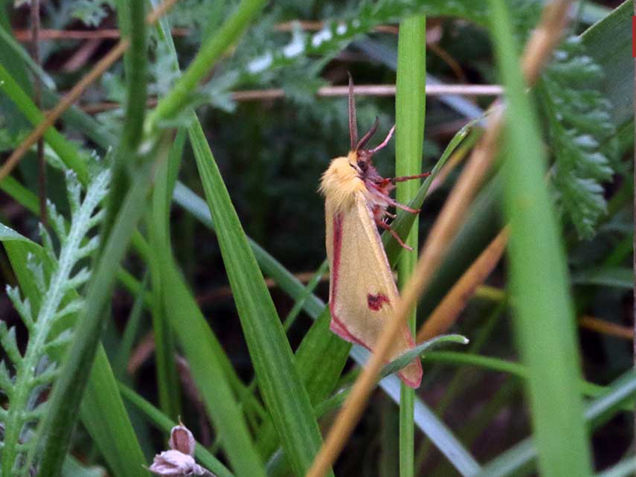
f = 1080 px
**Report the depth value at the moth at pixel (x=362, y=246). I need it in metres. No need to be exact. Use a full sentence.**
The moth at pixel (x=362, y=246) sits 0.11 m from the camera.

